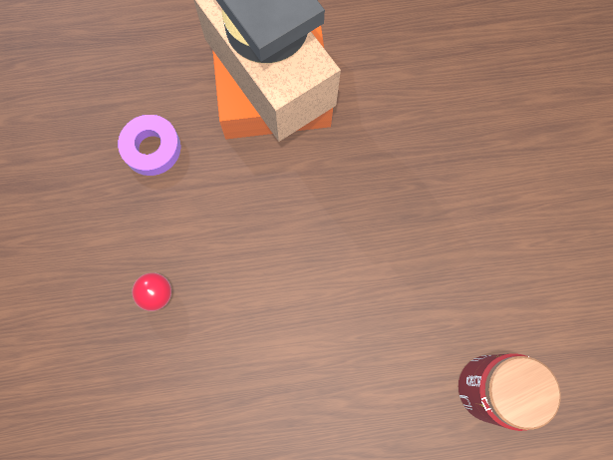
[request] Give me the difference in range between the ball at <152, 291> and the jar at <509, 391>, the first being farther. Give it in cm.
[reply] about 7.8 centimetres
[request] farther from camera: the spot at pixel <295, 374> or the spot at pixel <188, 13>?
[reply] the spot at pixel <188, 13>
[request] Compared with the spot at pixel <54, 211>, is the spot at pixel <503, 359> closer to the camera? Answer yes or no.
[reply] yes
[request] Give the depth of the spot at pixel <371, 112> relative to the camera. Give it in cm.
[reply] about 68.1 centimetres
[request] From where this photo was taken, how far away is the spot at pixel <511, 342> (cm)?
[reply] about 61.3 centimetres
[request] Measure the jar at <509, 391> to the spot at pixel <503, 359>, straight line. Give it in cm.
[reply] about 3.1 centimetres
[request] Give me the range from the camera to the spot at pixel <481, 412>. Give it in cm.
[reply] about 53.7 centimetres
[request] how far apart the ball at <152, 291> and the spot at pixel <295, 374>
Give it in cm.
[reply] about 18.3 centimetres
